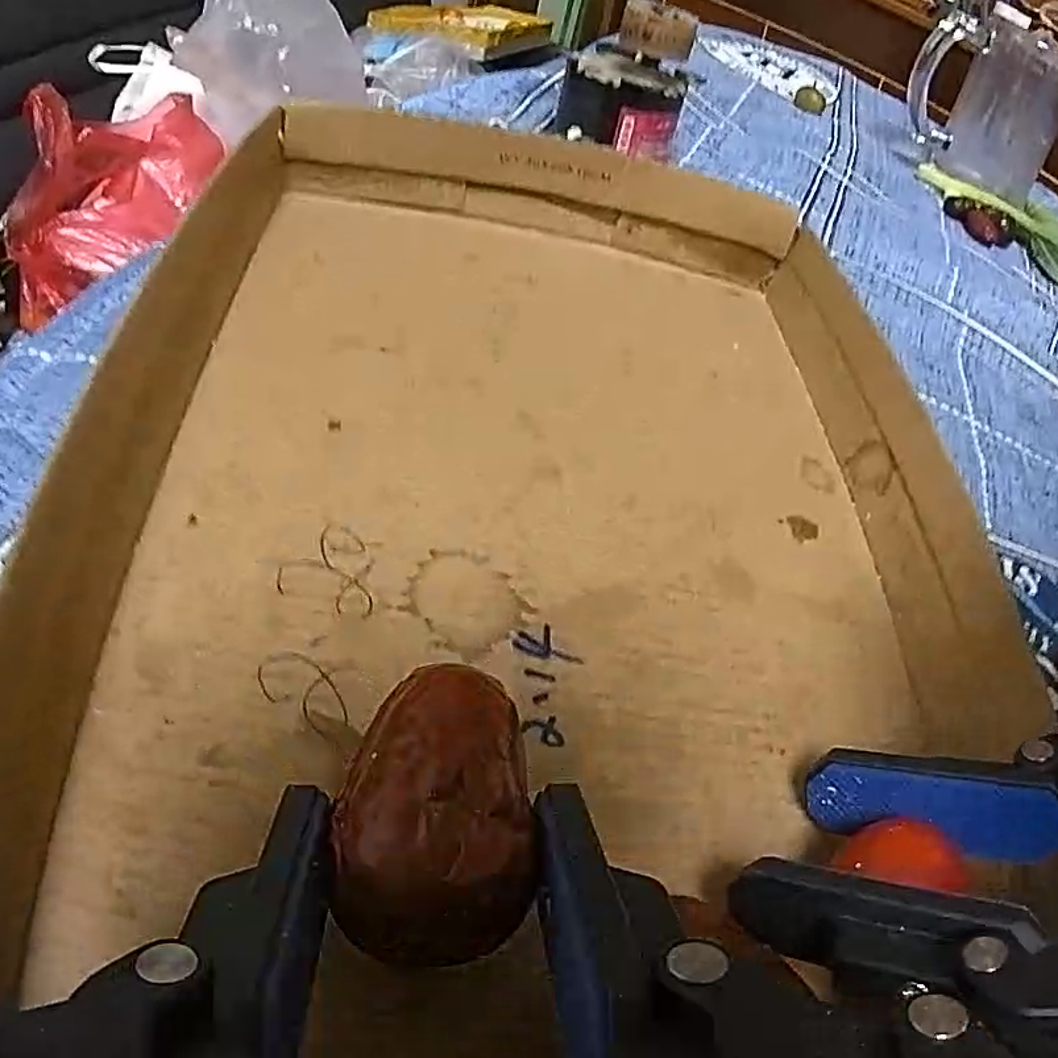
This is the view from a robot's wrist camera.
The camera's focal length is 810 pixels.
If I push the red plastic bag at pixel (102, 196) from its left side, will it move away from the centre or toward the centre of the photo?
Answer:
toward the centre
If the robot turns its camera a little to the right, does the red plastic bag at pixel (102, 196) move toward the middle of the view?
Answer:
no
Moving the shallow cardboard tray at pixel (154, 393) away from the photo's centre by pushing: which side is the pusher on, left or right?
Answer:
right
